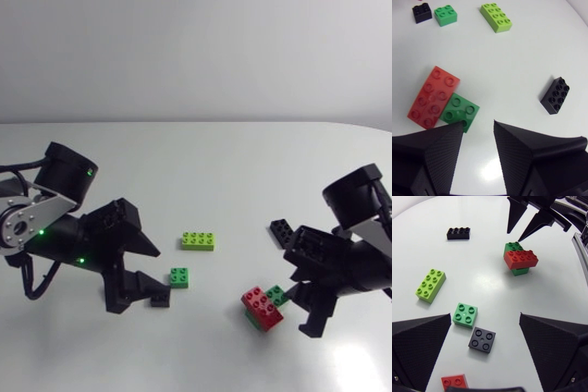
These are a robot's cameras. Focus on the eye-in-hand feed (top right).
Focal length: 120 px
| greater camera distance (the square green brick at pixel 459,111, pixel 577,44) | Pixel 577,44 |
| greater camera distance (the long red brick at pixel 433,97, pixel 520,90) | Pixel 520,90 |
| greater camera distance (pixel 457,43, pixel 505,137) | Pixel 457,43 |
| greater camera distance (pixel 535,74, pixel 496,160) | Pixel 535,74 |
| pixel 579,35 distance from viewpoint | 30.5 centimetres |
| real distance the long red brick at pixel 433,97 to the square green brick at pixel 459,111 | 2.9 centimetres |
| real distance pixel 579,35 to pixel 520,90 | 35.2 centimetres |
